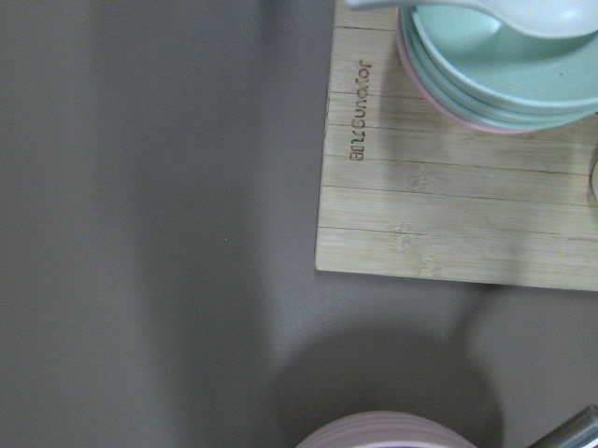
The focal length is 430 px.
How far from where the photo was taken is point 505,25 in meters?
0.23

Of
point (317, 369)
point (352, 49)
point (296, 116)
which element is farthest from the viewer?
point (317, 369)

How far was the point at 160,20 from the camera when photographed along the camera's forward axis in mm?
322

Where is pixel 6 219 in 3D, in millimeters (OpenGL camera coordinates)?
(-233, 2, -342)

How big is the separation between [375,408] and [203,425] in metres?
0.14

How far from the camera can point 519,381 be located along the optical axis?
34.6 cm

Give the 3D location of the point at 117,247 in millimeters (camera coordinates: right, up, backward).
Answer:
(-145, -20, -342)

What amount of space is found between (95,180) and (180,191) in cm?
6.7

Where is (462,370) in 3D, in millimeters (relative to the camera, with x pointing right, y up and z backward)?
(130, -118, -346)

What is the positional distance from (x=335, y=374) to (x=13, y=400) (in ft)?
0.88

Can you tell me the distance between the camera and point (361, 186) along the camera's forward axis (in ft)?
1.04

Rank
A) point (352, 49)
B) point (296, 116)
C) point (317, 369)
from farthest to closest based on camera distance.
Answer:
1. point (317, 369)
2. point (296, 116)
3. point (352, 49)

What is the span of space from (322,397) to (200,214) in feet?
0.58

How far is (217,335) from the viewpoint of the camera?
34.8 cm

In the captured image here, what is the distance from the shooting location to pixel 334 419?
13.90 inches

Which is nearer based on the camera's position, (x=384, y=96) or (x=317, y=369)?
(x=384, y=96)

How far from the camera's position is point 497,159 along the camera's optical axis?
313 millimetres

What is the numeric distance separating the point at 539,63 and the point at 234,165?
0.21 metres

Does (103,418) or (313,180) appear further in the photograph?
(103,418)

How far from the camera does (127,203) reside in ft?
1.11

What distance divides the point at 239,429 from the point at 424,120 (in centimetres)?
28.5

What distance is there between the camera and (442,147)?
313mm
